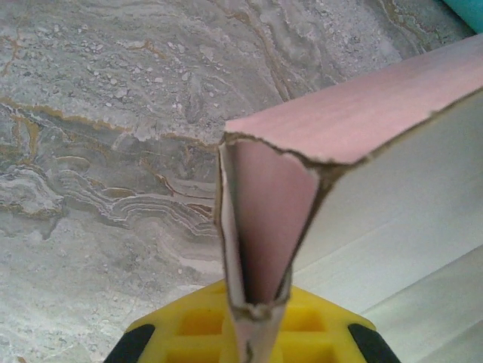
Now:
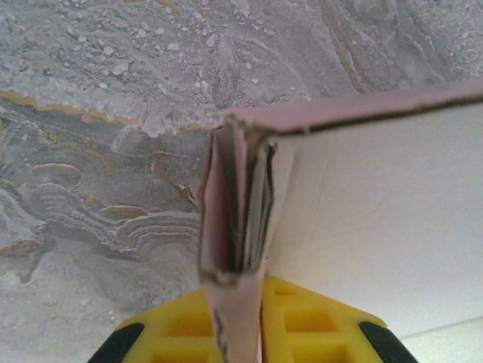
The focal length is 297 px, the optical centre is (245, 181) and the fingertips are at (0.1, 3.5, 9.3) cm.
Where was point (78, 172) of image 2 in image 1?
[88, 162]
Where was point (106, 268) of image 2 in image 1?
[103, 232]
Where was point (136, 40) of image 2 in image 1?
[133, 75]
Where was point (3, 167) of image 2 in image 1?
[37, 157]
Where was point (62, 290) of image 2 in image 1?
[71, 246]
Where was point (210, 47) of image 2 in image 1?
[184, 81]
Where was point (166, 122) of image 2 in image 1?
[151, 131]
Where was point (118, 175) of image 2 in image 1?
[116, 166]
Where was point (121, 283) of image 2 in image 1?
[114, 244]
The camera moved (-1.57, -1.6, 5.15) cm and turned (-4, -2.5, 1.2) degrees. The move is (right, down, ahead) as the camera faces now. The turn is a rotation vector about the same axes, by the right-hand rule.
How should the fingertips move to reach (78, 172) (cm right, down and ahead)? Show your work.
Match in image 1: (88, 162)
Lens distortion: small
With the camera's turn undone = (88, 162) rotated by (4, 2.5, -1.2) degrees = (103, 145)
Shift in y = 145 − 172 = -27 px
Pixels from centre = 145 − 181 = -36 px
Depth = (focal length × move down − pixels from centre × move ahead) ÷ shift = (297 × (-1.6) − (-36) × 5.15) ÷ (-27) = (-475.2 − (-185.4)) ÷ (-27) = -289.8 ÷ (-27) = 10.7 cm
Right of the camera = (x − centre x) × depth ÷ focal length = (78 − 245) × 10.7 ÷ 297 = -6.0 cm
Down from the camera = (y − centre y) × depth ÷ focal length = (172 − 181) × 10.7 ÷ 297 = -0.3 cm
Offset = (right, down, depth) − fingertips = (-6.0, -0.3, 10.7) − (0.1, 3.5, 9.3) = (-6.1, -3.8, 1.4) cm
If I closed now, would that point be between the fingertips? no
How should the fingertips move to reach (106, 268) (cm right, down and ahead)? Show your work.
Match in image 1: (103, 232)
Lens distortion: small
With the camera's turn undone = (103, 232) rotated by (4, 2.5, -1.2) degrees = (121, 213)
Shift in y = 213 − 268 = -55 px
Pixels from centre = 213 − 181 = 32 px
Depth = (focal length × move down − pixels from centre × move ahead) ÷ shift = (297 × (-1.6) − 32 × 5.15) ÷ (-55) = (-475.2 − 164.8) ÷ (-55) = -640 ÷ (-55) = 11.6 cm
Right of the camera = (x − centre x) × depth ÷ focal length = (106 − 245) × 11.6 ÷ 297 = -5.4 cm
Down from the camera = (y − centre y) × depth ÷ focal length = (268 − 181) × 11.6 ÷ 297 = 3.4 cm
Offset = (right, down, depth) − fingertips = (-5.4, 3.4, 11.6) − (0.1, 3.5, 9.3) = (-5.5, -0.1, 2.3) cm
If I closed now, would that point be between the fingertips? no
